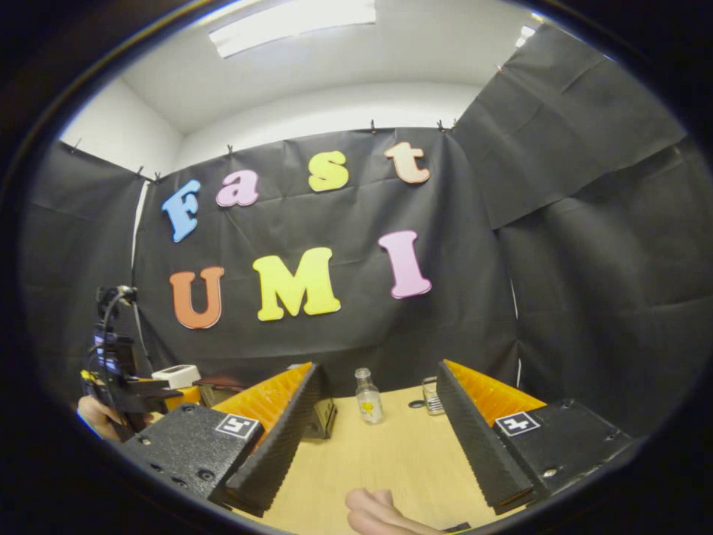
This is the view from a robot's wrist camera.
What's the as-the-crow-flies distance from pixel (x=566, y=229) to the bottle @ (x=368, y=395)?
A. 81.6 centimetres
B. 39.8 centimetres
A.

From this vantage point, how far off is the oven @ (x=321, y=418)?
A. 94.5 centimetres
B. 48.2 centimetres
B.

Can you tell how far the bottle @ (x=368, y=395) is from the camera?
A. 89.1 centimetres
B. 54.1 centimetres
B.

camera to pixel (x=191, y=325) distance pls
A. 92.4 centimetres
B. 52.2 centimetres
A.

